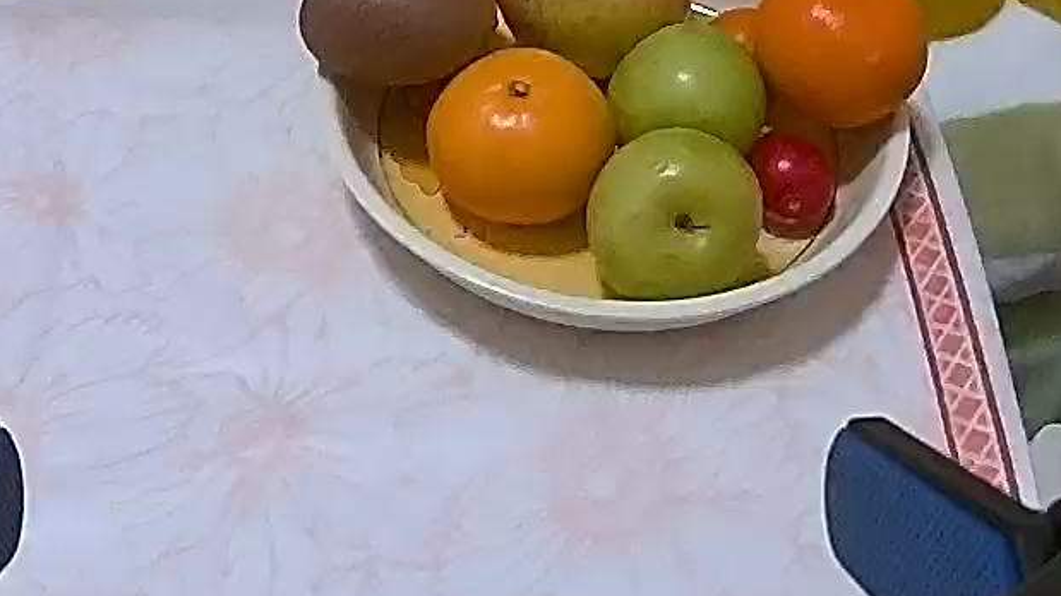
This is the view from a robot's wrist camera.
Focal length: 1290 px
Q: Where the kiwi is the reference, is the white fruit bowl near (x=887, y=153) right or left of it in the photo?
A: right
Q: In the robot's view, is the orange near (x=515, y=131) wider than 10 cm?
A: no
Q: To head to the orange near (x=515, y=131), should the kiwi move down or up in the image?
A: down
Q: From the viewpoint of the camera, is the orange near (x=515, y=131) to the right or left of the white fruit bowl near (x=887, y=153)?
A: left
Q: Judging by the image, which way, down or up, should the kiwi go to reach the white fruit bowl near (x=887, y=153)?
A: down
